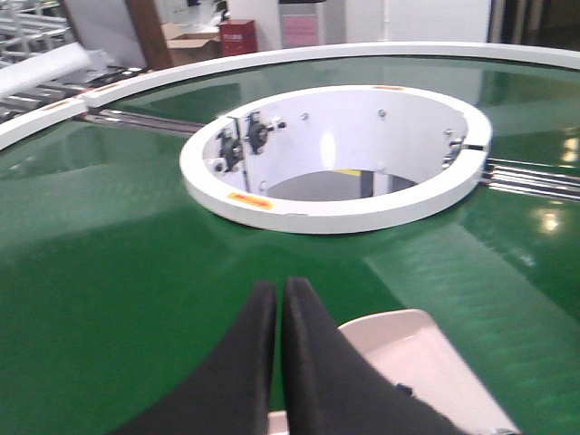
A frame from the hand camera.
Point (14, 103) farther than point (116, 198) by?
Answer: Estimated 76.1 centimeters.
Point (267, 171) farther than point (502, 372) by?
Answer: Estimated 73.1 centimeters.
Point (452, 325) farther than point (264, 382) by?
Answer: Estimated 41.6 centimeters.
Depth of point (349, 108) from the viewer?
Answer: Estimated at 115.0 centimeters.
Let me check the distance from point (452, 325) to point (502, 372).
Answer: Around 6.8 centimeters.
